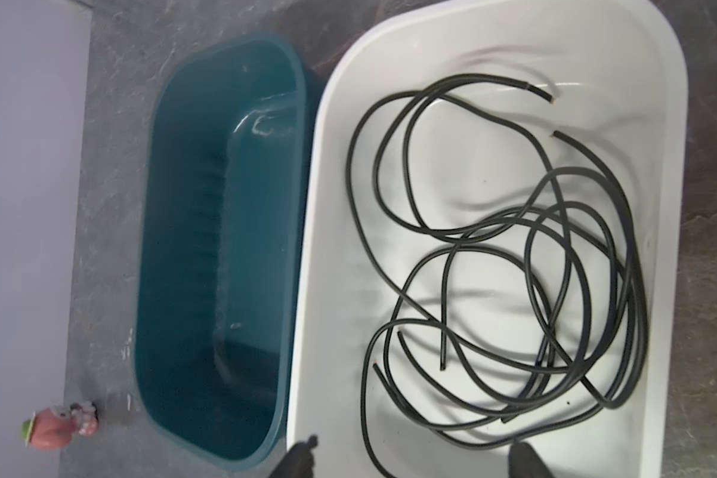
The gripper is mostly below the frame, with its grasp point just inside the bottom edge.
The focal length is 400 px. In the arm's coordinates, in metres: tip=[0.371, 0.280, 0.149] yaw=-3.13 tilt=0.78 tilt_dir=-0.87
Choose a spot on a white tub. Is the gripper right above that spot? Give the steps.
White tub: pixel (673, 202)
Spot straight below the gripper: (539, 367)
Gap right in the picture ≈ 0.058 m
Gap up in the picture ≈ 0.063 m
Picture right, in the arm's axes = (cos(yaw), sin(yaw)) = (cos(-3.13), sin(-3.13)) = (-1.000, -0.012)
Picture up, in the arm's axes = (-sin(yaw), cos(yaw)) = (0.012, -1.000)
Move = gap right × picture right + gap up × picture up = 0.058 × (-1.000, -0.012) + 0.063 × (0.012, -1.000) = (-0.057, -0.064) m
New position = tip + move = (0.371, 0.280) + (-0.057, -0.064) = (0.314, 0.216) m
Length of the move = √((-0.057)² + (-0.064)²) = 0.086 m
Lined up (within 0.02 m)? 0.086 ≥ 0.02, so no
